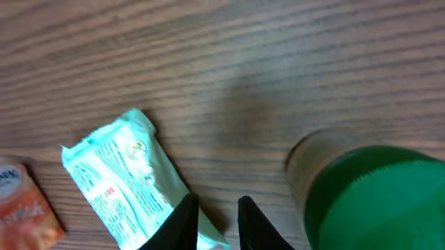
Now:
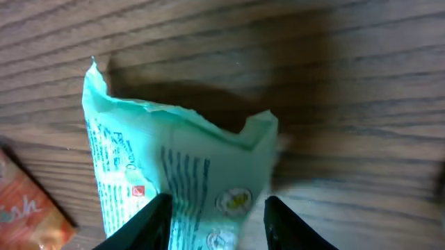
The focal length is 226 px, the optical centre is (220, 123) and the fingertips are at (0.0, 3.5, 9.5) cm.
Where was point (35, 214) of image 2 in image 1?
[39, 215]
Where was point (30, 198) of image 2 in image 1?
[38, 203]
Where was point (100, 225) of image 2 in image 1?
[87, 226]
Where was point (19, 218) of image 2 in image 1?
[29, 216]
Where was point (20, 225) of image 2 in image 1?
[29, 221]
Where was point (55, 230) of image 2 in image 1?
[51, 230]
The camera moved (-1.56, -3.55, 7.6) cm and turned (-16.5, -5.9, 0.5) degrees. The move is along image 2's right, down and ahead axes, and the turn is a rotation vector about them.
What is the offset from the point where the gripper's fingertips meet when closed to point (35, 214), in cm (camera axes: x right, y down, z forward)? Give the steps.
Match in image 1: (39, 215)
Lens distortion: small
With the camera's turn undone = (39, 215) rotated by (16.5, 5.9, -0.5) degrees = (85, 143)
Parallax in y = 143 - 214 = -71 px
Pixels from centre = 143 - 123 = 20 px
Depth = (focal length * move down - pixels from centre * move ahead) / parallax = (226 * (-3.55) - 20 * 7.6) / (-71) = (-802.3 - 152) / (-71) = -954.3 / (-71) = 13.4 cm
Right of the camera = (x - centre x) * depth / focal length = (35 - 220) * 13.4 / 226 = -11.0 cm
Down from the camera = (y - centre y) * depth / focal length = (214 - 123) * 13.4 / 226 = 5.4 cm
From the fingertips = (right, down, depth) - fingertips = (-11.0, 5.4, 13.4) - (0.0, 3.5, 9.5) = (-11.0, 1.9, 3.9) cm
Between the fingers? no
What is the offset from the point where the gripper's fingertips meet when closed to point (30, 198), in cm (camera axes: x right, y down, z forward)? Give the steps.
Match in image 1: (38, 203)
Lens distortion: small
With the camera's turn undone = (38, 203) rotated by (16.5, 5.9, -0.5) degrees = (82, 133)
Parallax in y = 133 - 198 = -65 px
Pixels from centre = 133 - 123 = 10 px
Depth = (focal length * move down - pixels from centre * move ahead) / parallax = (226 * (-3.55) - 10 * 7.6) / (-65) = (-802.3 - 76) / (-65) = -878.3 / (-65) = 13.5 cm
Right of the camera ≈ -11.5 cm
Down from the camera ≈ 4.5 cm
From the fingertips = (right, down, depth) - fingertips = (-11.5, 4.5, 13.5) - (0.0, 3.5, 9.5) = (-11.5, 1.0, 4.0) cm
Between the fingers? no
